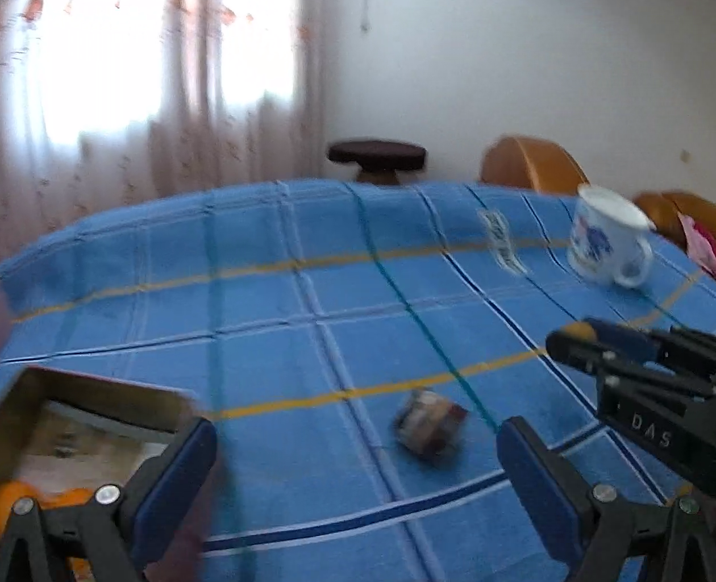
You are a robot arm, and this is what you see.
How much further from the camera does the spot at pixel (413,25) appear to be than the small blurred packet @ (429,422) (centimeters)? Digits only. 167.8
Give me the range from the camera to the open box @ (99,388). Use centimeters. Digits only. 14.6
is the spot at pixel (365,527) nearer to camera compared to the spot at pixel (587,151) yes
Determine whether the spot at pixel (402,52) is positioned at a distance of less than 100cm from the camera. no
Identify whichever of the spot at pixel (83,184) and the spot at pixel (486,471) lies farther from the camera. spot at pixel (83,184)
